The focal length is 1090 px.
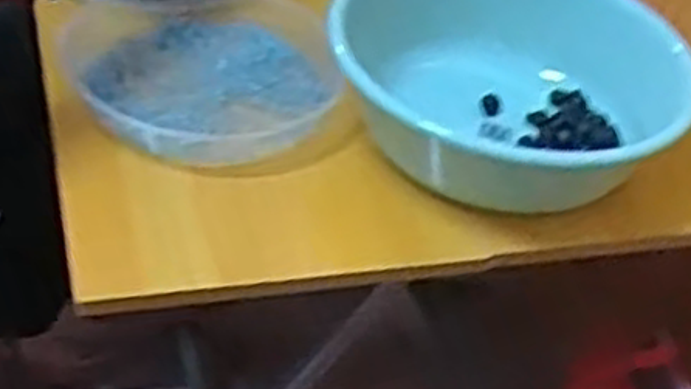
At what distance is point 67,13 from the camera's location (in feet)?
3.17

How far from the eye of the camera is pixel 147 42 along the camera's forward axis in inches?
37.47

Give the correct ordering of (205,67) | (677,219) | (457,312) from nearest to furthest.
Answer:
(677,219), (205,67), (457,312)

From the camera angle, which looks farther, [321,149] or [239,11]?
[239,11]

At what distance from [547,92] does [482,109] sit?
64 millimetres

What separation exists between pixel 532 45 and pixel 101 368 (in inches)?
25.73

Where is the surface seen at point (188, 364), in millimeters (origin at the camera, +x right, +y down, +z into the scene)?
(-180, 196, 1271)

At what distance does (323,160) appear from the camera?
856mm

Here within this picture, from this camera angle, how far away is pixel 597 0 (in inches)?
35.51

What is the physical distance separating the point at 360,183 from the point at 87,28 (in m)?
0.29

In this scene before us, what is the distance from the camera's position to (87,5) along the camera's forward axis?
97.6 centimetres

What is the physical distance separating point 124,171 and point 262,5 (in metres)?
0.21

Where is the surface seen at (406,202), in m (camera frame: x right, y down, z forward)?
(0.049, 0.006, 0.866)

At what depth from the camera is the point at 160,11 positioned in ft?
3.24

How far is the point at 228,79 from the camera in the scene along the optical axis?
91.8 centimetres

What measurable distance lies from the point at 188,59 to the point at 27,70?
0.14 meters

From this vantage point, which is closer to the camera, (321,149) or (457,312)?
(321,149)

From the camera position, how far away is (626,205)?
2.776ft

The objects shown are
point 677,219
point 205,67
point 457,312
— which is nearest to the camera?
point 677,219

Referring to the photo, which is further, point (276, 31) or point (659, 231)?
point (276, 31)

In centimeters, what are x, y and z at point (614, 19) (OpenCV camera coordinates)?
(22.6, -14.8, 90.5)

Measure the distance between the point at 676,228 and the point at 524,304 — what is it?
1.144 ft

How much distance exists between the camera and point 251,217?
88.3 cm
